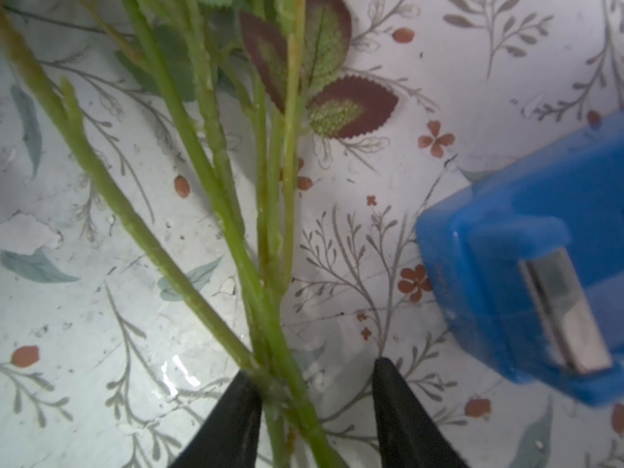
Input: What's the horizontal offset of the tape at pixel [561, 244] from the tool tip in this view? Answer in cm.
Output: Right by 5.1 cm.
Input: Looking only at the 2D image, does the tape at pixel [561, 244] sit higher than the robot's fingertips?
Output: Yes.
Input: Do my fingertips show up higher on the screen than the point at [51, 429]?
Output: Yes.
